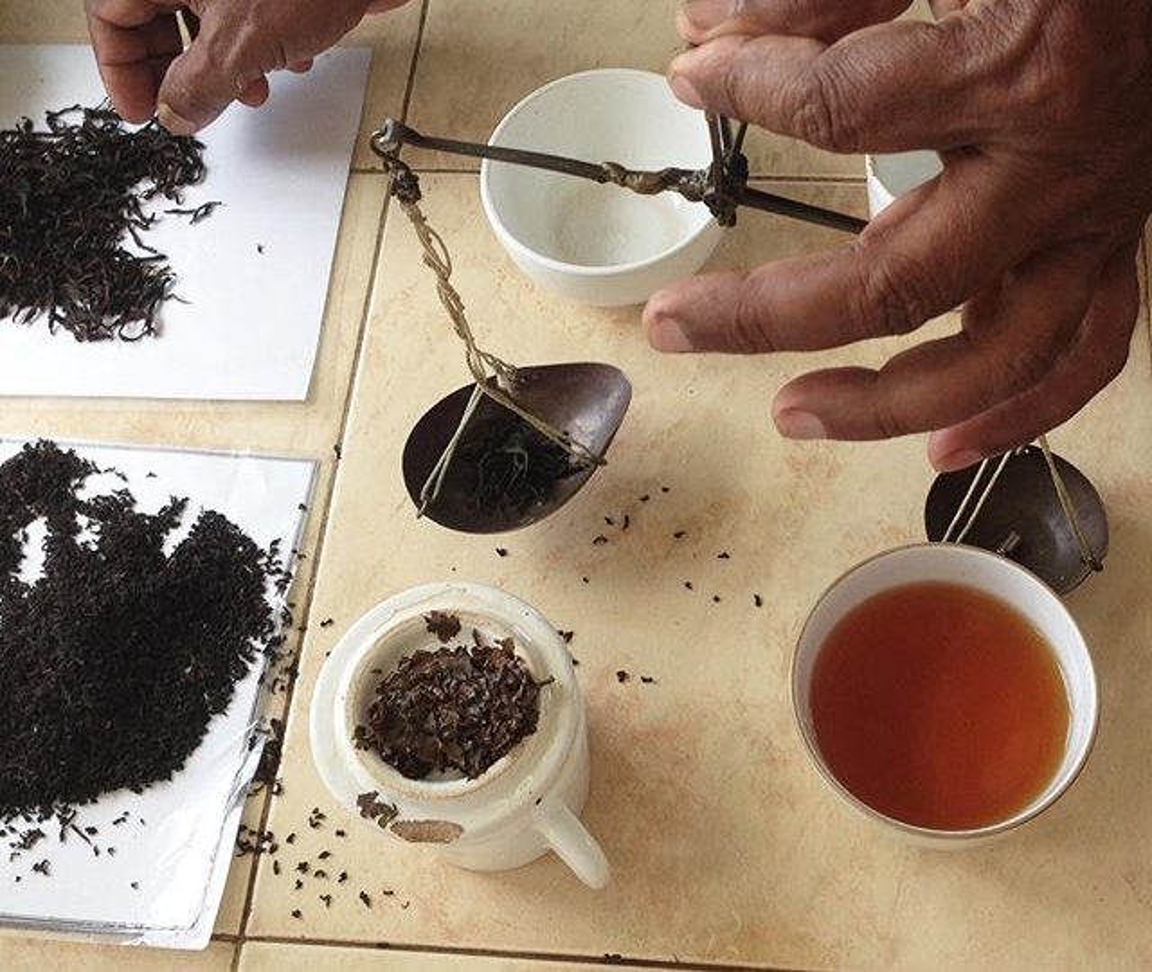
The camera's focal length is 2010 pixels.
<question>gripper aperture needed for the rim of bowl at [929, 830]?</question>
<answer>9.3 centimeters.</answer>
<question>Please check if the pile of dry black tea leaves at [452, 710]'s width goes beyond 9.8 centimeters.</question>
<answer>No.</answer>
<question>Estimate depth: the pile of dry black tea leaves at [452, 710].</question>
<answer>61.9 centimeters.</answer>
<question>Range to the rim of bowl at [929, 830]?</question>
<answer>61.2 centimeters.</answer>
